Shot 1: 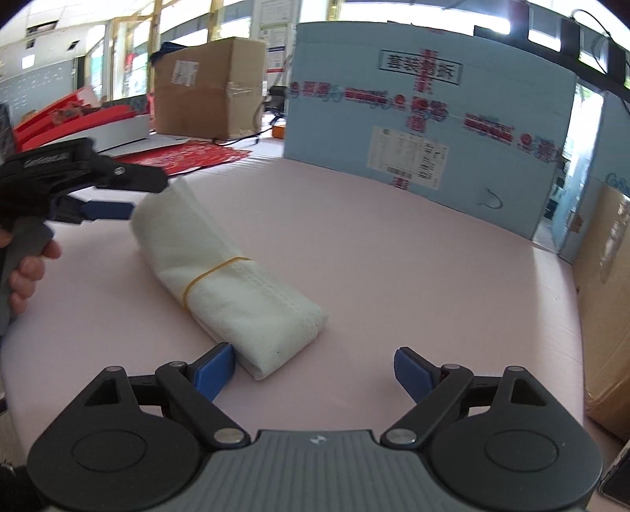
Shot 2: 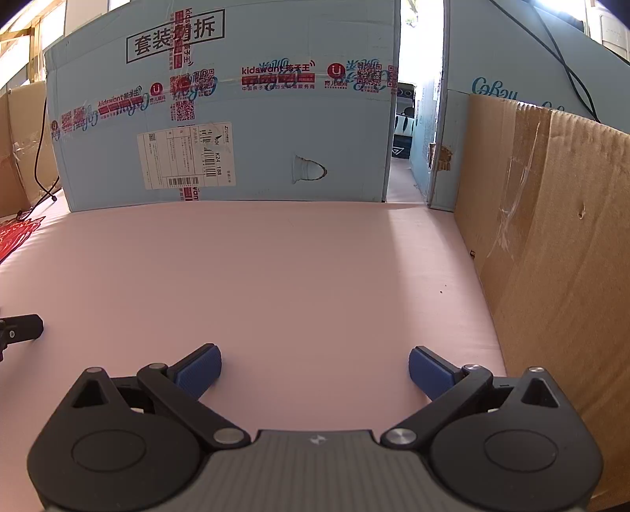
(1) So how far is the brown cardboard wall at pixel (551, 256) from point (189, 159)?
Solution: Looks like 34.8 centimetres.
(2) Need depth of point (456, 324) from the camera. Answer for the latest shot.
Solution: The depth is 17.5 centimetres.
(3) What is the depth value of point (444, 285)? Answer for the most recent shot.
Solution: About 20.7 centimetres from the camera.
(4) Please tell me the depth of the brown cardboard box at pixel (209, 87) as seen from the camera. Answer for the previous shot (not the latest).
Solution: I'd say 61.3 centimetres.
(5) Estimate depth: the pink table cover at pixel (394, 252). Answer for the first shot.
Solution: It's about 28.5 centimetres away.
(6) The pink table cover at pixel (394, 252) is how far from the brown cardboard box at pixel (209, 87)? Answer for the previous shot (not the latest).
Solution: roughly 67.9 centimetres
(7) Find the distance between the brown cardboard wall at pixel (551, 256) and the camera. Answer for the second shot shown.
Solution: About 10.6 centimetres from the camera.
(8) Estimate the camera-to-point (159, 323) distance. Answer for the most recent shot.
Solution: Approximately 17.3 centimetres.
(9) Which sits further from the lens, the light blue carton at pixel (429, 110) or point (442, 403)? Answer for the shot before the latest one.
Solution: The light blue carton at pixel (429, 110) is further.
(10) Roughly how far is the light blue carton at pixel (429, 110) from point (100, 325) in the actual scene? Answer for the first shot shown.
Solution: approx 47.7 centimetres
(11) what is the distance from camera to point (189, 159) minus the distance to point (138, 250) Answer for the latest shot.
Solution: About 5.6 centimetres further away.
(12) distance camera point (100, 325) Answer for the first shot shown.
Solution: Estimated at 16.9 centimetres.
